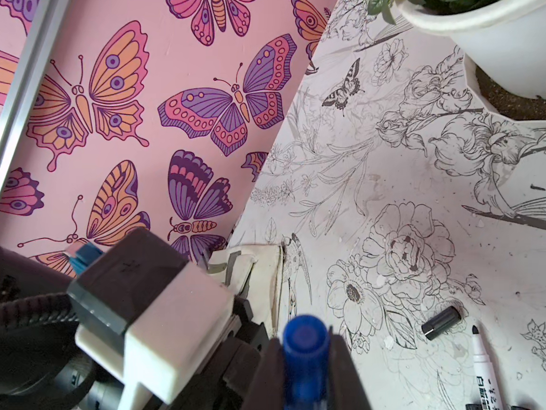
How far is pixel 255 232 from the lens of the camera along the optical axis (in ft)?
1.973

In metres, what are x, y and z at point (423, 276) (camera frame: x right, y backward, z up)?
(0.151, -0.313, -0.066)

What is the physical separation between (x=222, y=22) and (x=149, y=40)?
0.130 meters

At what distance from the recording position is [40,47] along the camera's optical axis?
1.572 ft

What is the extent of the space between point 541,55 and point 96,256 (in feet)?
0.938

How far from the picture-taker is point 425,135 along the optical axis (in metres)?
0.342

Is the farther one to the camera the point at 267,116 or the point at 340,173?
the point at 267,116

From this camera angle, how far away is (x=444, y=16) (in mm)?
185

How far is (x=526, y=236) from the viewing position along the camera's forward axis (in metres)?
0.244

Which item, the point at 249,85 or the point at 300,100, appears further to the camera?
the point at 249,85

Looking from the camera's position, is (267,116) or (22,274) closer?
(22,274)

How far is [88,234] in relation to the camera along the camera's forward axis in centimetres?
65.5

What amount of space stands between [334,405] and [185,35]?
604 mm

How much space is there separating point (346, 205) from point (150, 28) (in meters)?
0.426

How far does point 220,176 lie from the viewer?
0.699 m

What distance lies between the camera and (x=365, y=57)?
45.4 centimetres

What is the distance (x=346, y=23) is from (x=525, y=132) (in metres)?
0.358

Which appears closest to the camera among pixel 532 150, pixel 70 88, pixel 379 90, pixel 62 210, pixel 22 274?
pixel 22 274

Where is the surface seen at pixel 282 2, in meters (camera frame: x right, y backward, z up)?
(0.020, -0.591, 0.366)

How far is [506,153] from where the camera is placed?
268mm

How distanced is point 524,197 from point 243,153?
533 millimetres

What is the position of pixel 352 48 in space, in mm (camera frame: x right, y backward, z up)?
(129, -486, 235)

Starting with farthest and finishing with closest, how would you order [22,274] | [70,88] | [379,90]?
[70,88] > [379,90] > [22,274]
